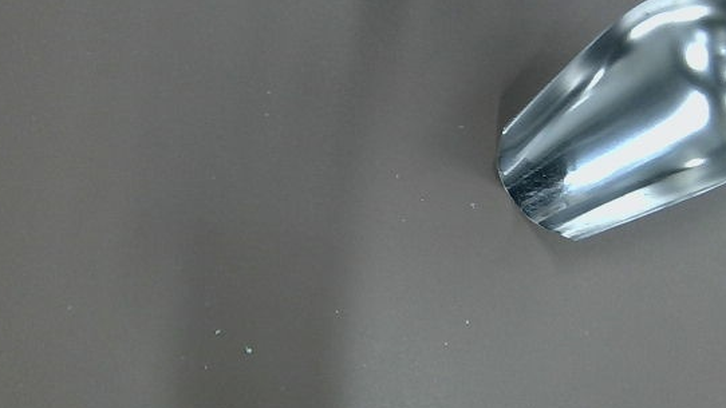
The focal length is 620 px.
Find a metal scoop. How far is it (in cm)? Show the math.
Pixel: (681, 98)
Edges: (635, 7), (723, 183)
Apparent size = √((723 - 635)² + (183 - 7)²) = 197 px
Physical size ≈ 9.9 cm
Distance = focal length · physical size / apparent size = 620 · 9.9 / 197 = 31.2 cm
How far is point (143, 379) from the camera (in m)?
0.33
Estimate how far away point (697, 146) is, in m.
0.31
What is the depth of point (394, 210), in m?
0.33
